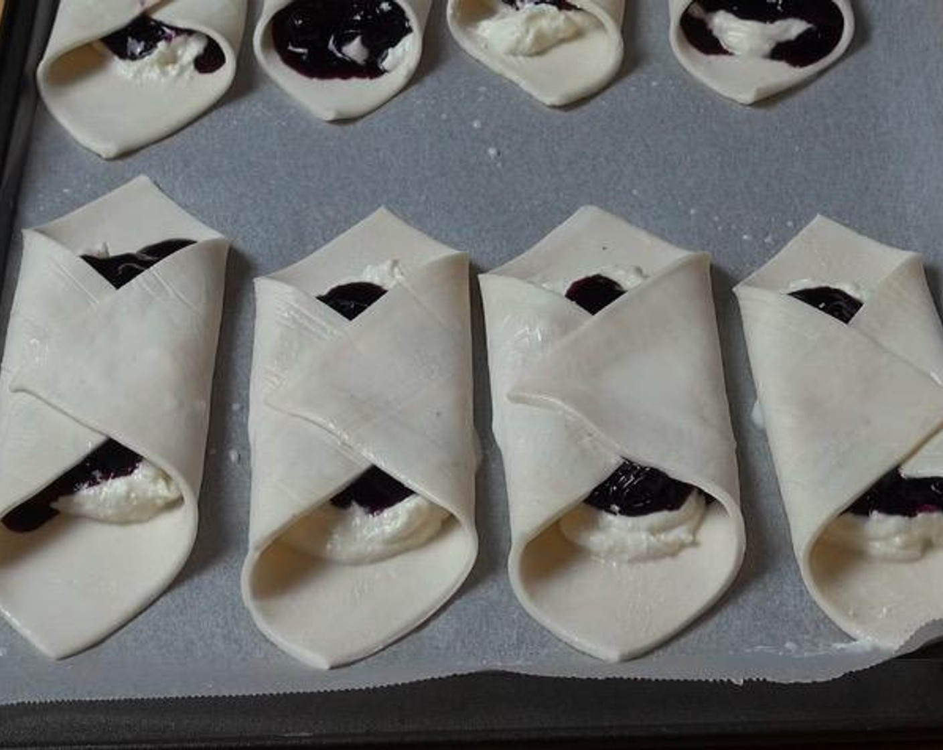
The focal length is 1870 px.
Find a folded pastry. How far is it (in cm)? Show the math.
Position in the image: (359, 443)
Opposite edges: (340, 662), (382, 209)
Span in pixels = √((382 - 340)² + (662 - 209)²) = 455 px
True span ≈ 12.0 cm
Distance = focal length · true span / span in pixels = 1870 · 12.0 / 455 = 49.3 cm
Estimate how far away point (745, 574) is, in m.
0.49
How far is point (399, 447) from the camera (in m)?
0.49
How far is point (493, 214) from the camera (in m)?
0.56
